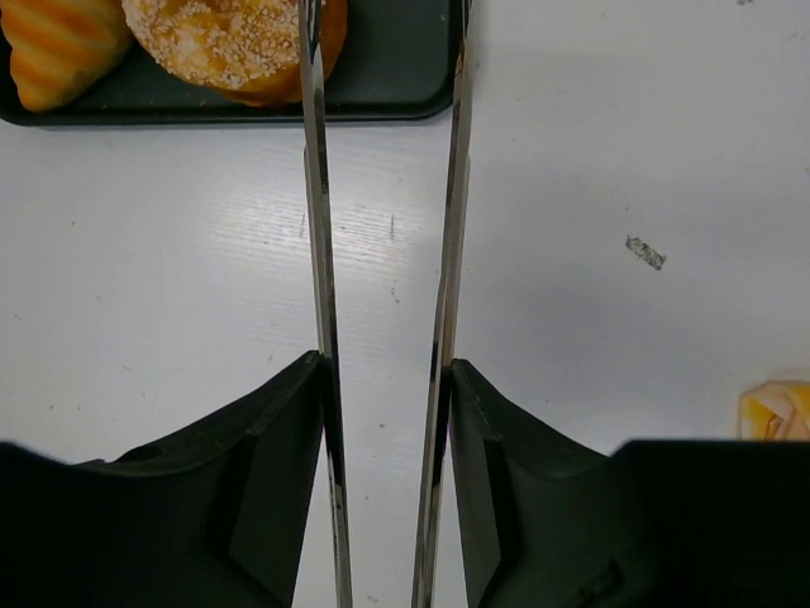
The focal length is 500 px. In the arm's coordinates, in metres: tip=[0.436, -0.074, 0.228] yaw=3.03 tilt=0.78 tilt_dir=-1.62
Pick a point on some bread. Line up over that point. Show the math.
Bread: at (234, 43)
Spot straight below the gripper: (416, 300)
Error right in the image ≈ -0.095 m
Error up in the image ≈ 0.144 m
Image right, in the arm's axes = (cos(yaw), sin(yaw)) = (cos(3.03), sin(3.03)) = (-0.994, 0.111)
Image up, in the arm's axes = (-sin(yaw), cos(yaw)) = (-0.111, -0.994)
Move = error right × image right + error up × image up = -0.095 × (-0.994, 0.111) + 0.144 × (-0.111, -0.994) = (0.078, -0.154) m
Goal = tip + move = (0.436, -0.074) + (0.078, -0.154) = (0.514, -0.228) m
Distance to move = √(0.078² + (-0.154)²) = 0.173 m
Already lined up (within 0.02 m)? 0.173 ≥ 0.02, so no
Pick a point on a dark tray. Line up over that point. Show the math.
Dark tray: at (394, 70)
Spot straight below the gripper: (416, 300)
Error right in the image ≈ -0.015 m
Error up in the image ≈ 0.154 m
Image right, in the arm's axes = (cos(yaw), sin(yaw)) = (cos(3.03), sin(3.03)) = (-0.994, 0.111)
Image up, in the arm's axes = (-sin(yaw), cos(yaw)) = (-0.111, -0.994)
Move = error right × image right + error up × image up = -0.015 × (-0.994, 0.111) + 0.154 × (-0.111, -0.994) = (-0.002, -0.155) m
Goal = tip + move = (0.436, -0.074) + (-0.002, -0.155) = (0.434, -0.229) m
Distance to move = √((-0.002)² + (-0.155)²) = 0.155 m
Already lined up (within 0.02 m)? 0.155 ≥ 0.02, so no
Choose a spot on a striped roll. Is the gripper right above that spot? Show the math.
Striped roll: at (57, 43)
Spot straight below the gripper: (416, 300)
Error right in the image ≈ -0.224 m
Error up in the image ≈ 0.163 m
Image right, in the arm's axes = (cos(yaw), sin(yaw)) = (cos(3.03), sin(3.03)) = (-0.994, 0.111)
Image up, in the arm's axes = (-sin(yaw), cos(yaw)) = (-0.111, -0.994)
Move = error right × image right + error up × image up = -0.224 × (-0.994, 0.111) + 0.163 × (-0.111, -0.994) = (0.205, -0.187) m
Goal = tip + move = (0.436, -0.074) + (0.205, -0.187) = (0.641, -0.261) m
Distance to move = √(0.205² + (-0.187)²) = 0.277 m
Lined up (within 0.02 m)? 0.277 ≥ 0.02, so no
